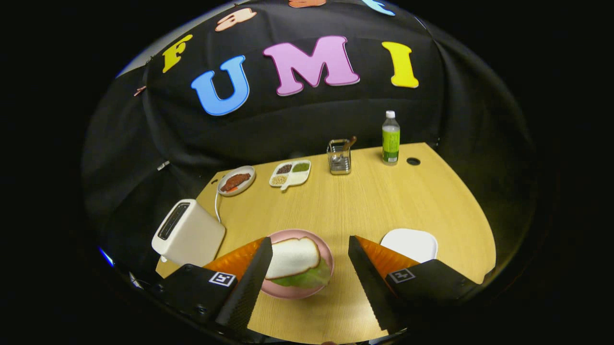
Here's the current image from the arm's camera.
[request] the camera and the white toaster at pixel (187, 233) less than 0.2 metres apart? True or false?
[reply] false
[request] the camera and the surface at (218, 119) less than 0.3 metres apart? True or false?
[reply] false
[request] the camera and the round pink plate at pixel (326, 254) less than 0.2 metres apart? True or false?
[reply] false
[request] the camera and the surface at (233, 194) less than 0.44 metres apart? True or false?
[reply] false
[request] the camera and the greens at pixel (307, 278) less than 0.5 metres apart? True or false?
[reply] true
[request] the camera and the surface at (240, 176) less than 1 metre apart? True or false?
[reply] true
